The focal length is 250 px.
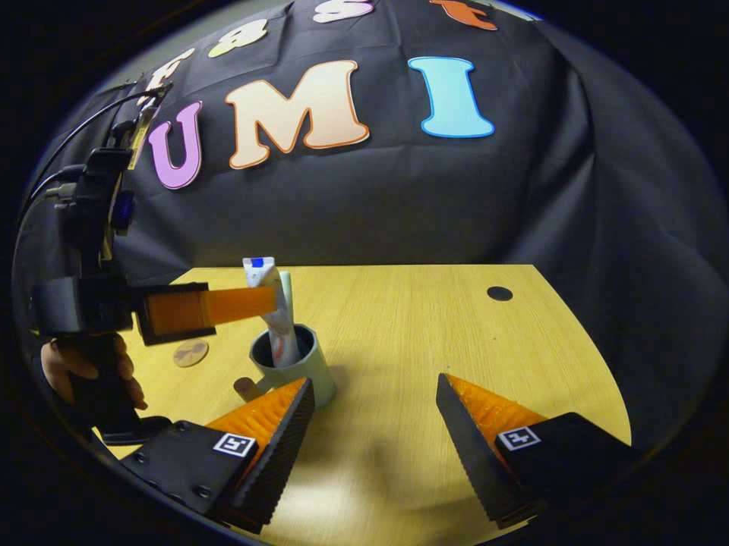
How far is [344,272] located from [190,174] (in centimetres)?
57.7

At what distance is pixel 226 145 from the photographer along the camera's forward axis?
500 mm

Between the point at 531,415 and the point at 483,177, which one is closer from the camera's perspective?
the point at 531,415

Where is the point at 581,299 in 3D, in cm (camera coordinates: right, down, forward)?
(63.5, 8.2, 50.0)

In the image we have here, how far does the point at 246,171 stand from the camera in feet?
1.77

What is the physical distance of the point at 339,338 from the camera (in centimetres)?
37.8

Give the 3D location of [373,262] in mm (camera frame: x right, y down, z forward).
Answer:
(24, -32, 621)

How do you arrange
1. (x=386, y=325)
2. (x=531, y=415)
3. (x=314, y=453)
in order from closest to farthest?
1. (x=531, y=415)
2. (x=314, y=453)
3. (x=386, y=325)

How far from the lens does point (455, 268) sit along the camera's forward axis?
555 mm

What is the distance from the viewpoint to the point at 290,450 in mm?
80

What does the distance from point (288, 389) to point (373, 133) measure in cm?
55.4

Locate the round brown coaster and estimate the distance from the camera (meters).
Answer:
(190, 353), 0.338 meters

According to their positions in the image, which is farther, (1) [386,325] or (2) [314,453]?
(1) [386,325]

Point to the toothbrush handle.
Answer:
(288, 296)

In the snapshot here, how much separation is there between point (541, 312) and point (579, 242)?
0.34 m

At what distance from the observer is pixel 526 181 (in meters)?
0.45

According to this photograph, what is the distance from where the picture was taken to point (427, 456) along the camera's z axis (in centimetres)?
17.8

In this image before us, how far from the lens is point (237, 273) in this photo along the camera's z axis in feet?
2.14

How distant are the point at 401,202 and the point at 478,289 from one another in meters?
0.28

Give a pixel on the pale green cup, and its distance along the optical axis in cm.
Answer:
[302,371], 22.0 cm

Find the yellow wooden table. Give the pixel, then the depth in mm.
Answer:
[420, 334], 366 mm
